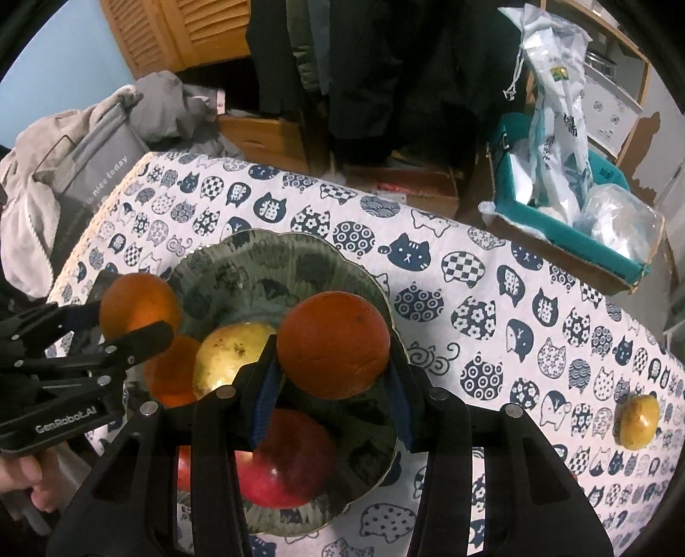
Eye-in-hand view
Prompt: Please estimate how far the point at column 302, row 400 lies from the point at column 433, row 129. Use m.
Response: distance from the point at column 302, row 400 to the point at column 433, row 129 is roughly 0.508 m

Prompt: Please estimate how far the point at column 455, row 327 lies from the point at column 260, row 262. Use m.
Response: distance from the point at column 455, row 327 to the point at column 260, row 262 is roughly 0.188 m

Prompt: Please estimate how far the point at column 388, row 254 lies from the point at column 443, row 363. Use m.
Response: distance from the point at column 388, row 254 to the point at column 443, row 363 is roughly 0.109 m

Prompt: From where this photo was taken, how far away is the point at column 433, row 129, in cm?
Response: The point at column 433, row 129 sits 43.4 cm from the camera.

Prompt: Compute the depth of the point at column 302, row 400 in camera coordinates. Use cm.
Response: From where the picture was taken, the point at column 302, row 400 is about 19.2 cm away.

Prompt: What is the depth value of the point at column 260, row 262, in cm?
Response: The range from the camera to the point at column 260, row 262 is 25.7 cm.

